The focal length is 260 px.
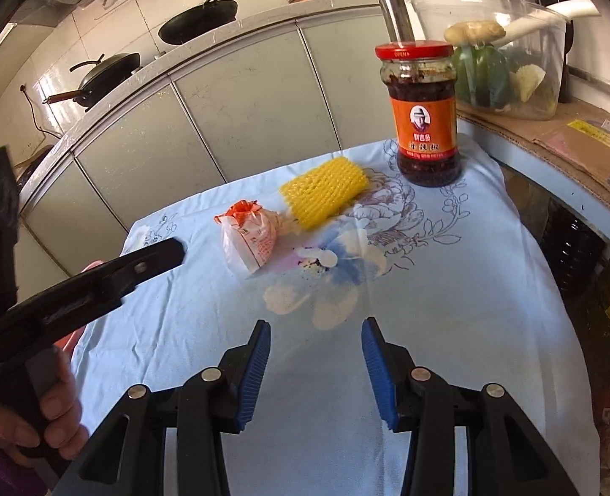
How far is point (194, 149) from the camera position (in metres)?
0.703

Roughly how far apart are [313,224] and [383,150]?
127 mm

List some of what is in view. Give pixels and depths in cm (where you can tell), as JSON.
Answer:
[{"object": "yellow foam net", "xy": [322, 192]}, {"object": "clear vegetable container", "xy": [500, 52]}, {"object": "red-lidded chilli sauce jar", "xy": [424, 115], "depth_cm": 17.5}]

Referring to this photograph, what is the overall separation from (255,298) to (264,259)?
0.036 metres

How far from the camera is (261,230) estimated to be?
213mm

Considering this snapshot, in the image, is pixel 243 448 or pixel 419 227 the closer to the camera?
pixel 243 448

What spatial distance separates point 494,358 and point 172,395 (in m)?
0.159

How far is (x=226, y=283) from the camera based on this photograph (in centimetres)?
22.9

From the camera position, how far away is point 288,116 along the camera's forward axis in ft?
2.409

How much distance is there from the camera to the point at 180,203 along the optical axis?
366mm

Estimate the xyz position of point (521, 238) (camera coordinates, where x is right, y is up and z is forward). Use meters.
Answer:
(0.159, 0.009, 0.142)

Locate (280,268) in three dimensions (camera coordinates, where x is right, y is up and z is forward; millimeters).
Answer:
(-21, -18, 220)

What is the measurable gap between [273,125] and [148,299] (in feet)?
2.149

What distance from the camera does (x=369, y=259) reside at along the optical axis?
0.195 meters

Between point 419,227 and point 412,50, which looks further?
point 419,227

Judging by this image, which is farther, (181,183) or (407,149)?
(181,183)

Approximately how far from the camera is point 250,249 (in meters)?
0.213

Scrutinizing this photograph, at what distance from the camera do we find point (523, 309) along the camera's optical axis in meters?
0.117
